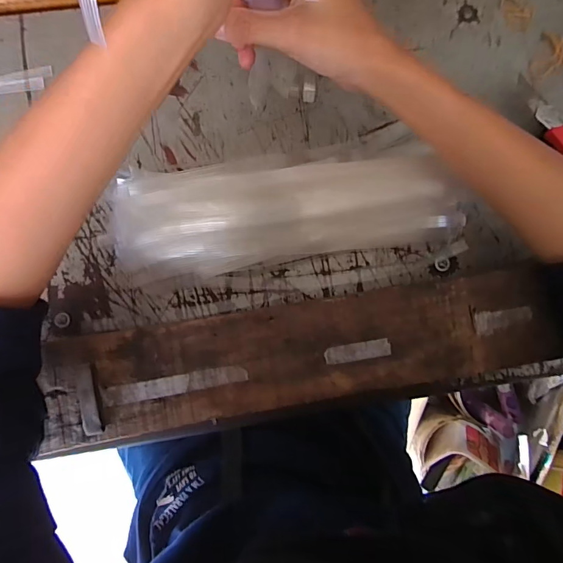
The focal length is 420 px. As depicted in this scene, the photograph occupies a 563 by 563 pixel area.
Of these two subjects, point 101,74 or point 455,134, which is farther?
point 455,134

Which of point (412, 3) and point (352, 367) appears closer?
point (352, 367)

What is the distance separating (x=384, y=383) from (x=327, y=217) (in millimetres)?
131

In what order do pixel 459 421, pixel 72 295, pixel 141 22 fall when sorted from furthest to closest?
pixel 459 421 > pixel 72 295 > pixel 141 22

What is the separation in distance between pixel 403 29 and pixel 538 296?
0.239m

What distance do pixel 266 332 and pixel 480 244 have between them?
0.628 ft

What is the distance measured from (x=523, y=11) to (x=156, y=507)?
0.588 metres

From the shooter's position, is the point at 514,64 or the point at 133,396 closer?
the point at 133,396

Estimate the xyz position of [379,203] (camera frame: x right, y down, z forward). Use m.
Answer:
(0.074, -0.058, 0.314)

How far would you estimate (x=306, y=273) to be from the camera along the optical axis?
329 millimetres

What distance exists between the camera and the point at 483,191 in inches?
10.44

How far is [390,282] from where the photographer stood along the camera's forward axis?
0.331 metres

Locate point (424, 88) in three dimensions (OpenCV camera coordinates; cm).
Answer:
(8.6, -11.6, 25.1)

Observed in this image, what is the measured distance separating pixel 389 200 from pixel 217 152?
5.54 inches

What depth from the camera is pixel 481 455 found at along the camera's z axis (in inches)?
34.32

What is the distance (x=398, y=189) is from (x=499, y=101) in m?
0.128

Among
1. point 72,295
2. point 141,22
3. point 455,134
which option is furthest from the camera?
point 72,295

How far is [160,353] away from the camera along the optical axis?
0.270 meters

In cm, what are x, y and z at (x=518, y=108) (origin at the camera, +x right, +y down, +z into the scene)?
(19.0, -13.9, 33.4)

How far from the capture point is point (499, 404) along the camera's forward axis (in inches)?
37.87

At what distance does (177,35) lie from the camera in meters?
0.163

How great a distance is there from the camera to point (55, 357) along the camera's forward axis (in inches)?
10.49

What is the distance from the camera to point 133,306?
321 mm
